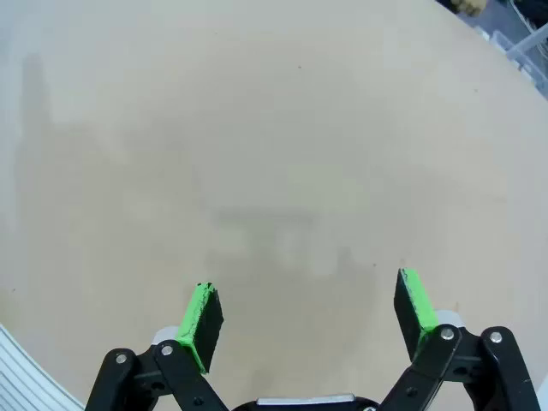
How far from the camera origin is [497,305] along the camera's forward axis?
26.3 centimetres

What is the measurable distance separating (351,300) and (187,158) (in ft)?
0.609

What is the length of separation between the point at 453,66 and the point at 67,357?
0.512 meters

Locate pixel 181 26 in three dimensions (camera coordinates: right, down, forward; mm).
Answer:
(-95, -191, 272)

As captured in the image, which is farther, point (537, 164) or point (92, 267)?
point (537, 164)

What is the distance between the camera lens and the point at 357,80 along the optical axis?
0.899 feet

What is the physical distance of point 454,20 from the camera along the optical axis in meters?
0.295

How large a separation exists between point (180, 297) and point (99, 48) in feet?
0.888

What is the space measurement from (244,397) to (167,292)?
0.378 feet

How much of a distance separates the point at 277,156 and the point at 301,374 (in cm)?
19.0

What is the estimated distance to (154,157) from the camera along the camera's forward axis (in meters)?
0.256

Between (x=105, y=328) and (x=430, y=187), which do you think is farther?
(x=430, y=187)

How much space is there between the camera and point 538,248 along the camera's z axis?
0.898ft

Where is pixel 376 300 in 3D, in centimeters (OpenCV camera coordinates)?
(8.9, 7.8, 25.5)

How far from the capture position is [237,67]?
26.8cm

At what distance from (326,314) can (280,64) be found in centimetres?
22.9

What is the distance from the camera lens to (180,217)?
9.86 inches

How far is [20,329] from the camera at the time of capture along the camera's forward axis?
0.231m

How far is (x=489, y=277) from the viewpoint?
10.44 inches

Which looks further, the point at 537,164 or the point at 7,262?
the point at 537,164

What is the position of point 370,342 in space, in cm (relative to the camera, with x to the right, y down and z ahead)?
(8.5, 11.6, 25.1)
